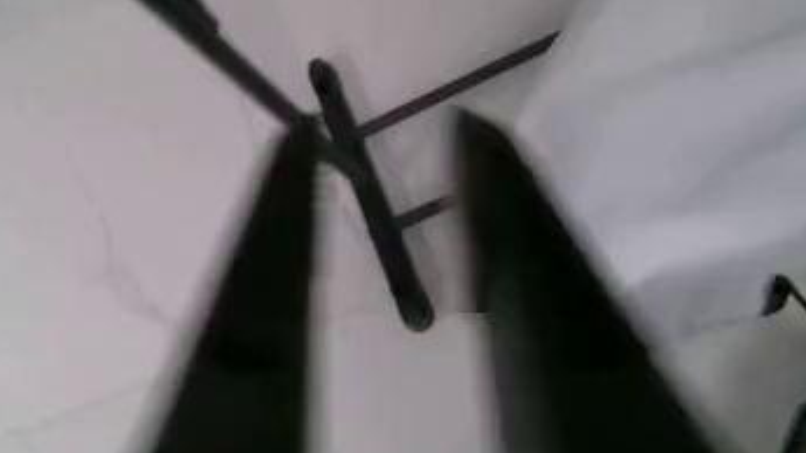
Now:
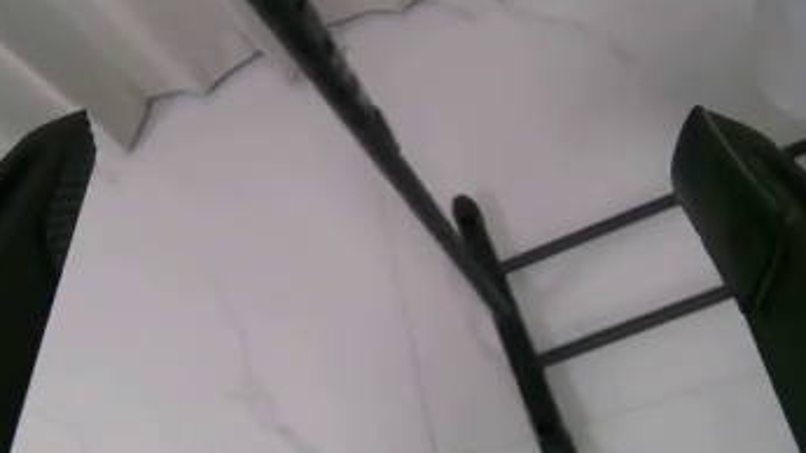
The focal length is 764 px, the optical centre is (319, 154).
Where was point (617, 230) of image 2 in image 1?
[472, 87]
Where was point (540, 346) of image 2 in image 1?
[398, 209]
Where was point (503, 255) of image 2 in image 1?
[361, 119]
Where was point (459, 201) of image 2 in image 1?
[314, 66]
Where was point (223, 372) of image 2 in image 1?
[85, 255]
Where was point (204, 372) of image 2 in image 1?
[65, 257]
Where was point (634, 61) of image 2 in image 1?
out of view
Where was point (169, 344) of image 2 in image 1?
[27, 231]
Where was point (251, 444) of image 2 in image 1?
[118, 325]
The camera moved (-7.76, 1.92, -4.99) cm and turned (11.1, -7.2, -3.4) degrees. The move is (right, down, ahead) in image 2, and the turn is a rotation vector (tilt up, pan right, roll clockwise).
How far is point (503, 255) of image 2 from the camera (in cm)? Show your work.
Same point in image 1: (361, 119)
Lens distortion: small
With the camera's turn undone = (361, 119) rotated by (-11.1, 7.2, 3.4) degrees = (457, 274)
Shift in x = 457 − 503 = -46 px
Pixels from centre = 457 − 319 = 138 px
Depth = (focal length × move right − pixels from centre × move ahead) ÷ shift = (764 × (-7.76) − 138 × (-4.99)) ÷ (-46) = (-5928.64 − (-688.62)) ÷ (-46) = -5240.02 ÷ (-46) = 113.9 cm
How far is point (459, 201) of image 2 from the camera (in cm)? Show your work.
Same point in image 1: (314, 66)
Lens distortion: small
With the camera's turn undone = (314, 66) rotated by (-11.1, 7.2, 3.4) degrees = (411, 217)
Shift in x = 411 − 459 = -48 px
Pixels from centre = 411 − 319 = 92 px
Depth = (focal length × move right − pixels from centre × move ahead) ÷ shift = (764 × (-7.76) − 92 × (-4.99)) ÷ (-48) = (-5928.64 − (-459.08)) ÷ (-48) = -5469.56 ÷ (-48) = 113.9 cm
